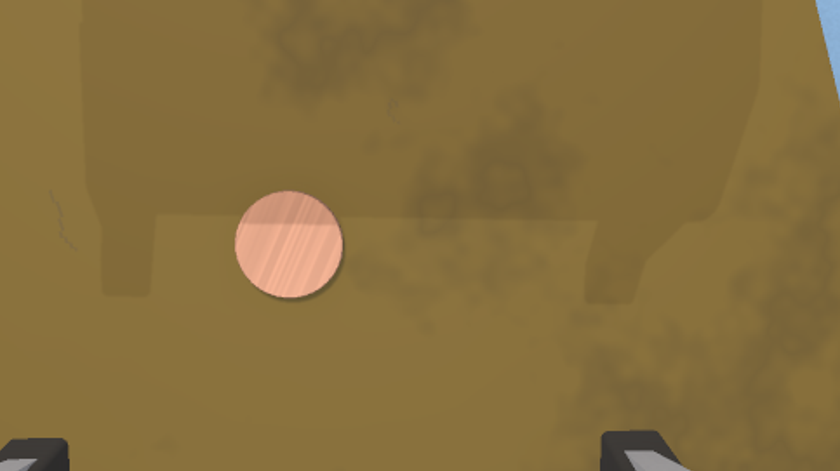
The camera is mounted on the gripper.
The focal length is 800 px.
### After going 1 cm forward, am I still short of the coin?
yes

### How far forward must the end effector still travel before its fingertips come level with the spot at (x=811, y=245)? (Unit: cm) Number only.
3.2

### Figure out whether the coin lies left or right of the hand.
left

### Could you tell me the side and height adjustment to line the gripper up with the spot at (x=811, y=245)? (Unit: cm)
right 9.1, up 2.7

